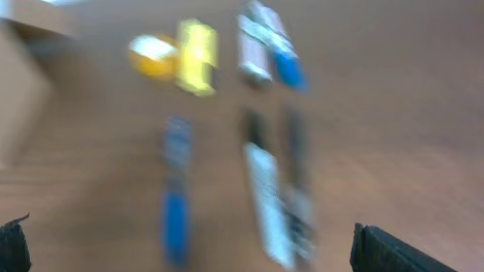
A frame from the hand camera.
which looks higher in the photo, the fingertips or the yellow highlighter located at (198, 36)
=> the yellow highlighter located at (198, 36)
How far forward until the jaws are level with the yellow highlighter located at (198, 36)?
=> 13.6 inches
